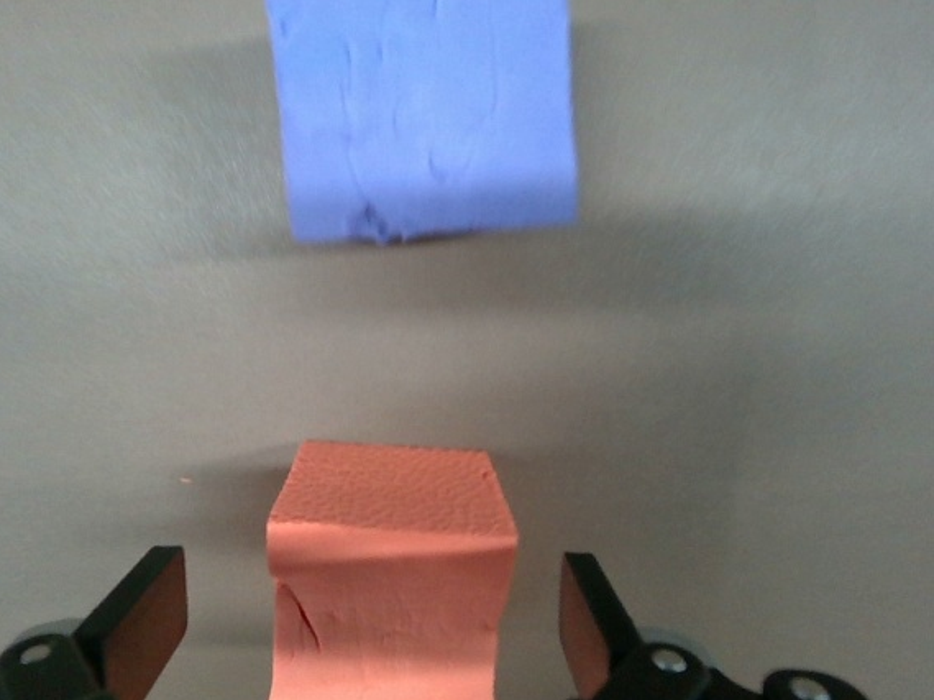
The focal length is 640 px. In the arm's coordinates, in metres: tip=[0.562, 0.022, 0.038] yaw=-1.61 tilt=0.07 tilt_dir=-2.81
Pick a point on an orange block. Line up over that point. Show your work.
Orange block: at (393, 603)
Where the gripper would land: (374, 587)
Error right in the picture ≈ 0.005 m
Error up in the picture ≈ 0.005 m, ignoring height (the point only appears below the landing spot because of the viewpoint)
Picture right, in the arm's axes = (cos(yaw), sin(yaw)) = (cos(-1.61), sin(-1.61)) = (-0.039, -0.999)
Picture up, in the arm's axes = (-sin(yaw), cos(yaw)) = (0.999, -0.039)
Move = error right × picture right + error up × picture up = 0.005 × (-0.039, -0.999) + 0.005 × (0.999, -0.039) = (0.005, -0.005) m
New position = tip + move = (0.562, 0.022) + (0.005, -0.005) = (0.567, 0.017) m
Distance to move = √(0.005² + (-0.005)²) = 0.007 m
Lined up before moving (within 0.02 m)? 0.007 < 0.02, so yes
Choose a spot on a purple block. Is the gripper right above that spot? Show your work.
Purple block: at (417, 86)
Where the gripper would land: (374, 587)
Error right in the picture ≈ 0.013 m
Error up in the picture ≈ 0.120 m
Picture right, in the arm's axes = (cos(yaw), sin(yaw)) = (cos(-1.61), sin(-1.61)) = (-0.039, -0.999)
Picture up, in the arm's axes = (-sin(yaw), cos(yaw)) = (0.999, -0.039)
Move = error right × picture right + error up × picture up = 0.013 × (-0.039, -0.999) + 0.120 × (0.999, -0.039) = (0.119, -0.018) m
New position = tip + move = (0.562, 0.022) + (0.119, -0.018) = (0.681, 0.004) m
Distance to move = √(0.119² + (-0.018)²) = 0.120 m
Lined up (within 0.02 m)? 0.120 ≥ 0.02, so no
